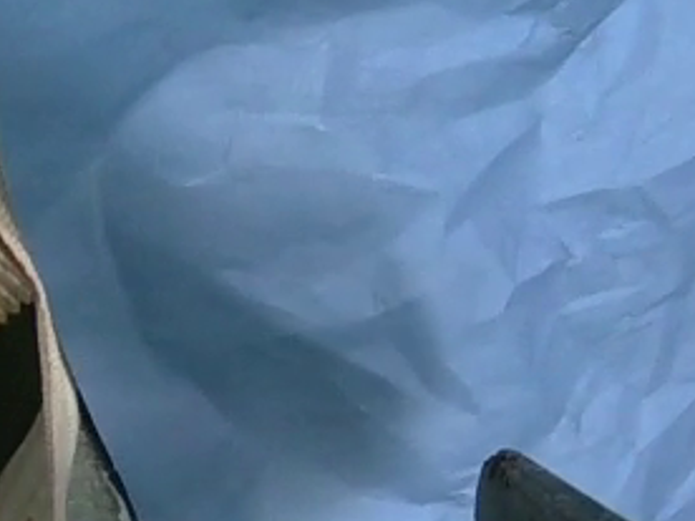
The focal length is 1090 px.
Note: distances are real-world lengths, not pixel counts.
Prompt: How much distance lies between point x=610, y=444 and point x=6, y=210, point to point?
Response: 0.113 m

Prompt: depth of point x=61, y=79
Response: 0.129 m

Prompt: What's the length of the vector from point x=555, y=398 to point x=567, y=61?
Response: 0.054 m

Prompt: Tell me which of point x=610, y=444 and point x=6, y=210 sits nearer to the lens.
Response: point x=6, y=210

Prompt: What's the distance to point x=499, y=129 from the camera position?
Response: 0.161 m

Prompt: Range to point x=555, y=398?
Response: 0.179 m

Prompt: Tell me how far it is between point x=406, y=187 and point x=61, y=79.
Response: 0.052 m

